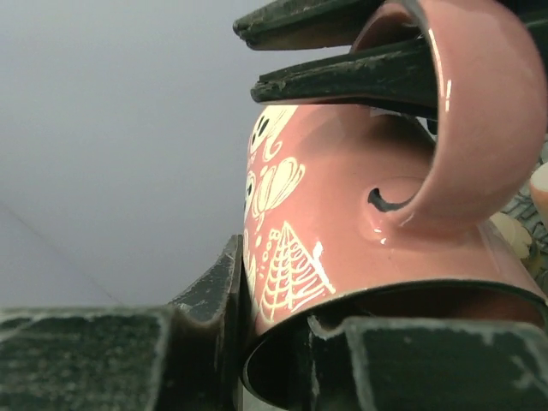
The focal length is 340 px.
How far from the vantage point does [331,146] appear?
0.347ft

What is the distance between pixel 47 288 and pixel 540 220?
2.576ft

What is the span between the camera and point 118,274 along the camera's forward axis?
680 mm

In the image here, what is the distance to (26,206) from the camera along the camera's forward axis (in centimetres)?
60.9

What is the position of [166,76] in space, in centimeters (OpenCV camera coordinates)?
(-19.0, -23.3, 59.3)

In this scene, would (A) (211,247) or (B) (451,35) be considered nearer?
(B) (451,35)

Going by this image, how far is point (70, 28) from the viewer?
54.3 cm

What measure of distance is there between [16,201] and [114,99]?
25.9 cm

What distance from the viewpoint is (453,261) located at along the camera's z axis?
0.260 ft

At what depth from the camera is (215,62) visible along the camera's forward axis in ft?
1.98

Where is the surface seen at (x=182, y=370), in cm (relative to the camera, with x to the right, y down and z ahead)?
(-1.1, 2.0, 4.1)

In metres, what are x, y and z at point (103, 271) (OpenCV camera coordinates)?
(-0.343, 0.129, 0.672)

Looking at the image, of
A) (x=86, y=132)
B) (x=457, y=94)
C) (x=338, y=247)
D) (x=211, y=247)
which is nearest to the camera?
(x=457, y=94)

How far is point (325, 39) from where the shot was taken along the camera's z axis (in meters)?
0.09

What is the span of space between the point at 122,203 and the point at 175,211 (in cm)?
9.9

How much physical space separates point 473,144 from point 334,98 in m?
0.03

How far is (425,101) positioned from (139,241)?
67.0cm

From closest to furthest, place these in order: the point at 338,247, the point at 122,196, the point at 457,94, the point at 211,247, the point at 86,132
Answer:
1. the point at 457,94
2. the point at 338,247
3. the point at 86,132
4. the point at 122,196
5. the point at 211,247

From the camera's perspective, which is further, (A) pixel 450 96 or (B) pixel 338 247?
(B) pixel 338 247

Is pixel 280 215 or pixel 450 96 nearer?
pixel 450 96

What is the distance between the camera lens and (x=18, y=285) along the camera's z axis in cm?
50.8

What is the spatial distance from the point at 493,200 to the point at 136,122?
62.7 centimetres

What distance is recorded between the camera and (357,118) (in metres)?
0.11
